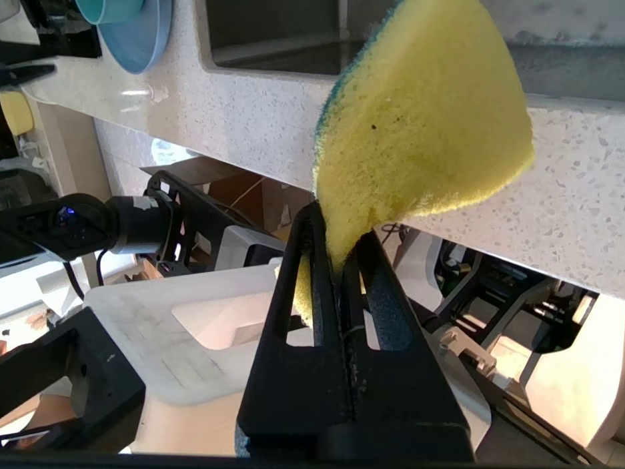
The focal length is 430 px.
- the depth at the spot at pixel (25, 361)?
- 0.281 meters
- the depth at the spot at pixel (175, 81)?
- 0.539 meters
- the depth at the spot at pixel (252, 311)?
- 0.437 meters
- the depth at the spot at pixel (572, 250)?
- 0.267 meters
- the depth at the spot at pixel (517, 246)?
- 0.290 meters
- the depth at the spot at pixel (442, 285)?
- 1.167 meters
